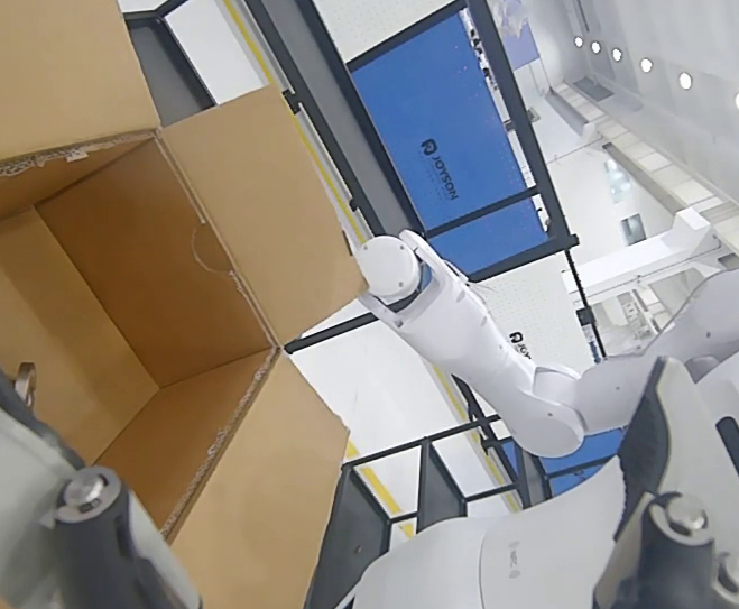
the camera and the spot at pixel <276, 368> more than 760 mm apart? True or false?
False
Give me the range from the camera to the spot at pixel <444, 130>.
About 3059 mm
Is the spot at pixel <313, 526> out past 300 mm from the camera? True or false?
True
